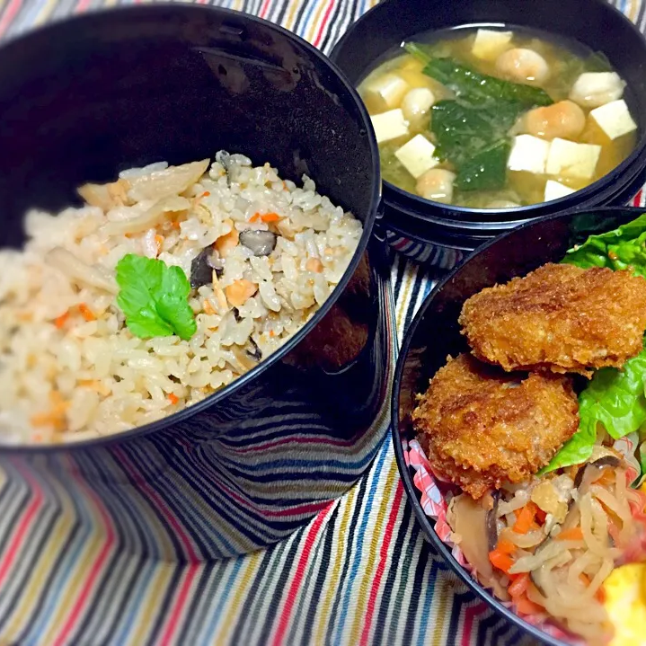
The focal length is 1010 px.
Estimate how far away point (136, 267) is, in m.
0.261
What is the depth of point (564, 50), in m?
0.390
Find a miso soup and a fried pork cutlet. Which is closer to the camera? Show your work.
Miso soup: pixel (496, 117), depth ≈ 37.3 cm
Fried pork cutlet: pixel (561, 319), depth ≈ 26.8 cm
Compare the depths: 26.8 < 37.3
Closer: fried pork cutlet
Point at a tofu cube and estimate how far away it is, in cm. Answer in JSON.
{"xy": [572, 159], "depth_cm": 35.8}
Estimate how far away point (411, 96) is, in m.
0.378
